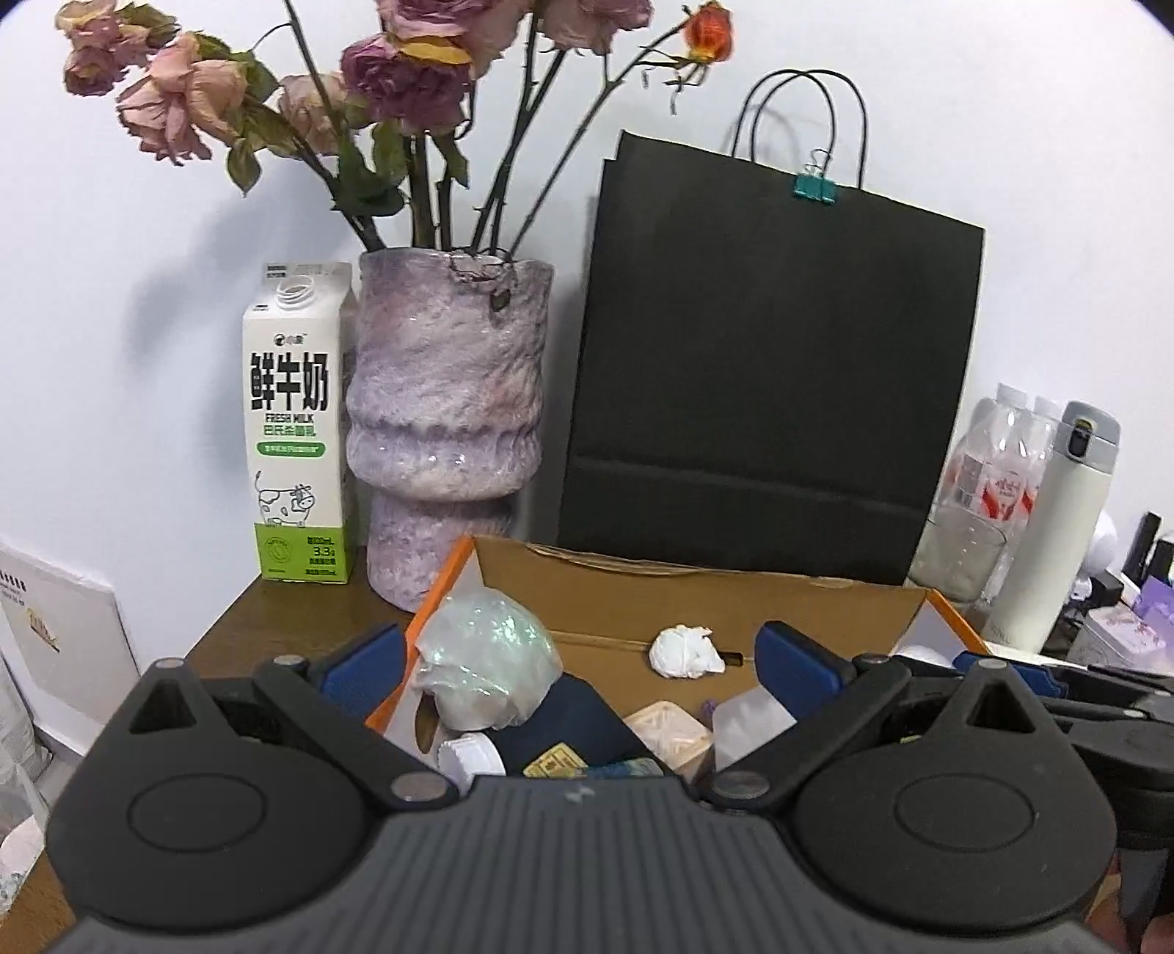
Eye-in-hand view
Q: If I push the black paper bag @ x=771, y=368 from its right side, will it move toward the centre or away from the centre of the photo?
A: toward the centre
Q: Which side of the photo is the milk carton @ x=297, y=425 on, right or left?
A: left
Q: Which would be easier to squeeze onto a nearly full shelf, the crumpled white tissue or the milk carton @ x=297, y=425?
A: the crumpled white tissue
